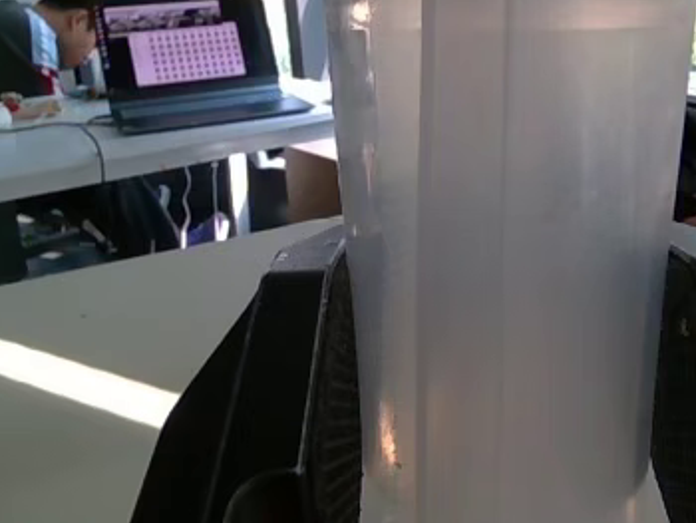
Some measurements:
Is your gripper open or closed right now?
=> Partly open, around a translucent container
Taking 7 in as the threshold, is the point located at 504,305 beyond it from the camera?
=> No
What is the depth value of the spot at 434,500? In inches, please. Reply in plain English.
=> Somewhere near 3.6 in.
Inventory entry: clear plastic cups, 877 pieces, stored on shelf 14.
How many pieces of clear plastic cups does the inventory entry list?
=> 877 pieces
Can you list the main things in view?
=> Translucent container, black gripper fingers, laptop, tables, person
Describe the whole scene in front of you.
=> A frosted, translucent container stands upright between my black gripper fingers, over a pale table with a bright strip of sunlight on it. Behind it, an open laptop with a pink panel on its screen sits on another white table. A person with dark hair is leaning forward at the left edge.
